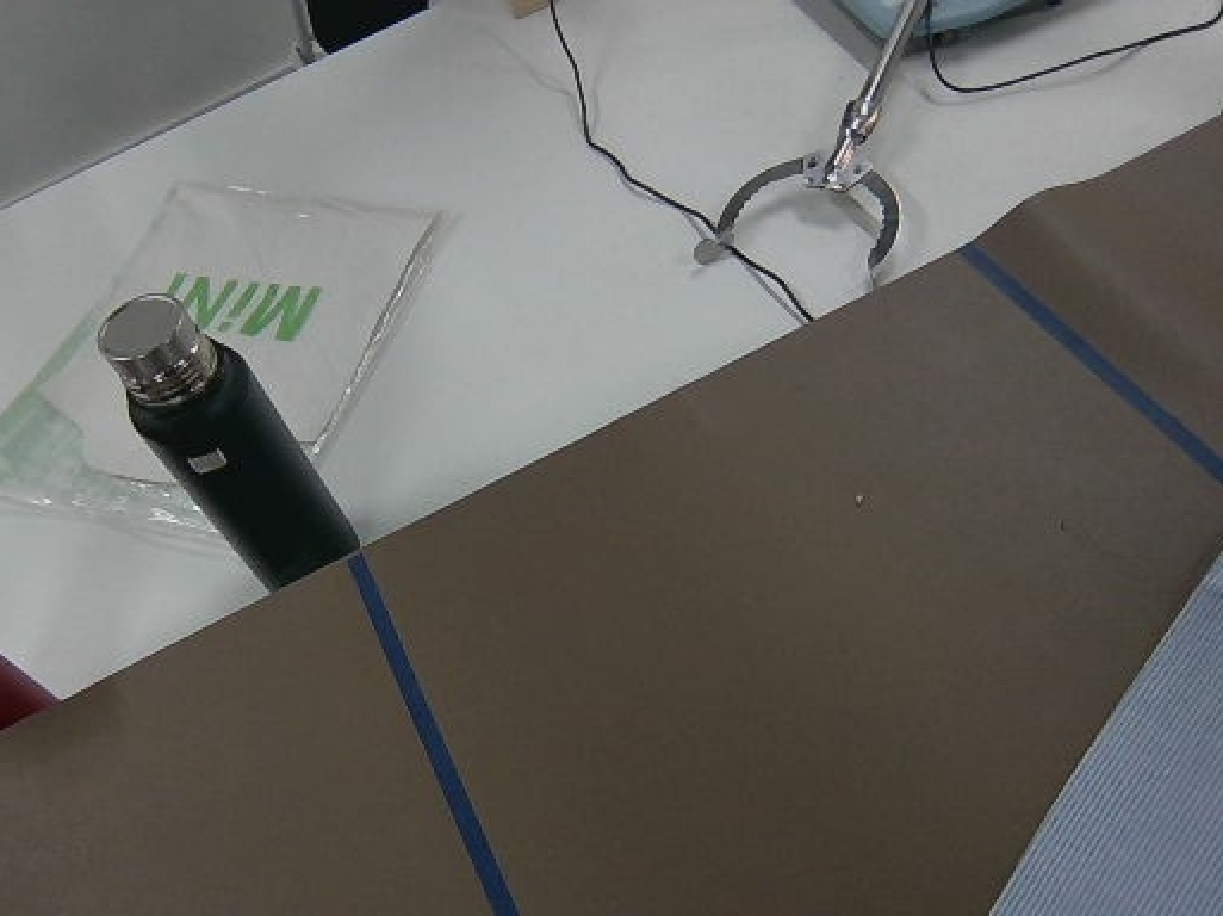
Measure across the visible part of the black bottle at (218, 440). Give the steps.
Actual span ≈ 6.6 cm
Edges: (170, 472), (272, 406)
Span in pixels = √((272 - 170)² + (472 - 406)²) = 121 px
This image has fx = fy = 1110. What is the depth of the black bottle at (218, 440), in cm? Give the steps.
Distance from the camera = focal length · actual span / span in pixels = 1110 · 6.6 / 121 = 60.5 cm
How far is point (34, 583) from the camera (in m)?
0.803
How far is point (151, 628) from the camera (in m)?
0.757
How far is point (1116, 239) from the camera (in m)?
0.631
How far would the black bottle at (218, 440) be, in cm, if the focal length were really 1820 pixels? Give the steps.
Distance from the camera = focal length · actual span / span in pixels = 1820 · 6.6 / 121 = 99.3 cm
